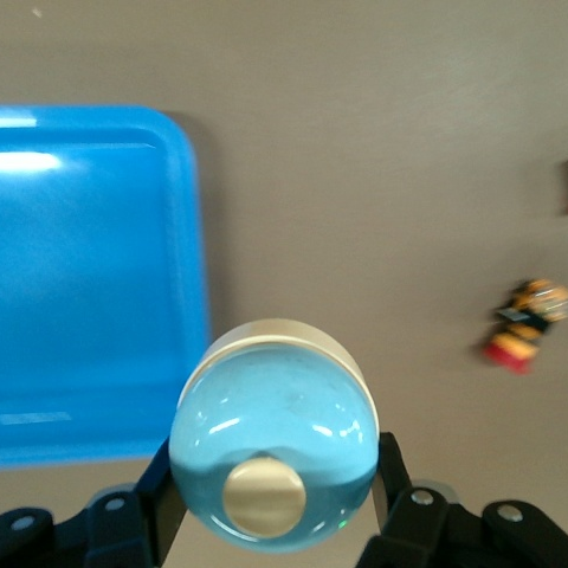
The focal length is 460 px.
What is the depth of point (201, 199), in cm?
34.4
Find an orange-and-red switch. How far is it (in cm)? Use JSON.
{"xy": [525, 322], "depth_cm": 36.9}
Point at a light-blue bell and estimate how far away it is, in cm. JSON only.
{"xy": [272, 437], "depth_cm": 11.3}
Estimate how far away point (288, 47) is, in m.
0.321
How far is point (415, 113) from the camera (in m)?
0.342
